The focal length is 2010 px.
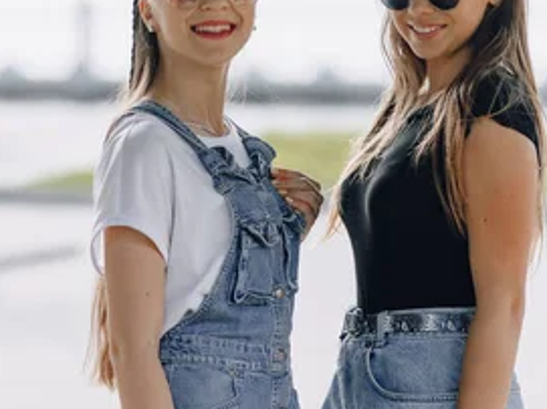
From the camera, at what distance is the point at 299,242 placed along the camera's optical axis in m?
3.33

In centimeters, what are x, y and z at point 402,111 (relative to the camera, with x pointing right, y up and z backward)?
(22, 16, -346)

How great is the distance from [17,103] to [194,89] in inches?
1221

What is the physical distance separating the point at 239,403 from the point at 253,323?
0.13 m

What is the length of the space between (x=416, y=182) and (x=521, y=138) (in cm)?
18

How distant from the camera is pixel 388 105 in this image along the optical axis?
3.57m

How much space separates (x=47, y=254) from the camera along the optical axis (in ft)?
45.0

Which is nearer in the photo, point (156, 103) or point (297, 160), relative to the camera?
point (156, 103)

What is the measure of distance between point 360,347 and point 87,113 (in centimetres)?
2773

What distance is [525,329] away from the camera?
10368 mm

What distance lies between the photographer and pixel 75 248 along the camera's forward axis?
46.6ft

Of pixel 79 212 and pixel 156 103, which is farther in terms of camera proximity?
pixel 79 212

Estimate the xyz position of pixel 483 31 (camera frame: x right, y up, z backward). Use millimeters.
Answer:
(349, 289, -3392)

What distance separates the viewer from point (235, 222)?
10.4 ft

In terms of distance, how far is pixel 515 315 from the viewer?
3.21 m

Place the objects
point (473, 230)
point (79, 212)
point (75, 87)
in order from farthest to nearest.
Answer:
point (75, 87)
point (79, 212)
point (473, 230)

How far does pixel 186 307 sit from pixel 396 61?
0.69 metres

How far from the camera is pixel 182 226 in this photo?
312cm

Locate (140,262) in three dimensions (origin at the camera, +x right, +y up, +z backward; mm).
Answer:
(-203, -89, -3064)

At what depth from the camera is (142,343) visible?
306cm

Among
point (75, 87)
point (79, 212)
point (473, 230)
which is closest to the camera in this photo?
point (473, 230)

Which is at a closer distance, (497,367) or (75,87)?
(497,367)

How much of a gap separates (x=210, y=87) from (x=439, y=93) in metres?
0.39
